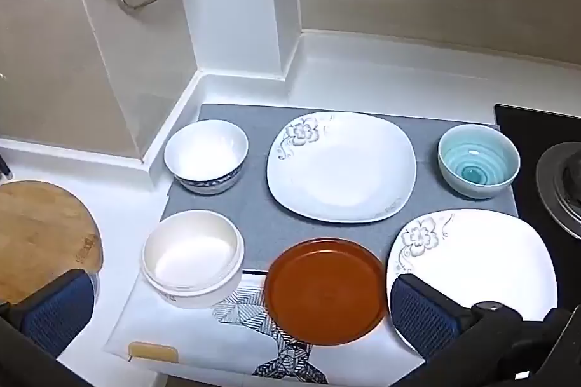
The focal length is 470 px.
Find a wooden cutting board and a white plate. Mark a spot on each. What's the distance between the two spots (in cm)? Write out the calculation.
Wooden cutting board: at (30, 230), depth ≈ 65.7 cm
White plate: at (337, 167), depth ≈ 68.2 cm
Gap across the image ≈ 46.7 cm
Depth gap = 68.2 - 65.7 = 2.5 cm
Total distance = √(gap across the image² + depth gap²) = √(46.7² + 2.5²) = 46.8 cm
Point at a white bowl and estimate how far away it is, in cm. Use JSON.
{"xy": [192, 256], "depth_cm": 60.1}
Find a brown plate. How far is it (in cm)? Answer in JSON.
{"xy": [327, 285], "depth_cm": 55.5}
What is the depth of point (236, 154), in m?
0.680
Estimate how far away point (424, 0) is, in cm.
73.9
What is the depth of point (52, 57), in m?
0.561
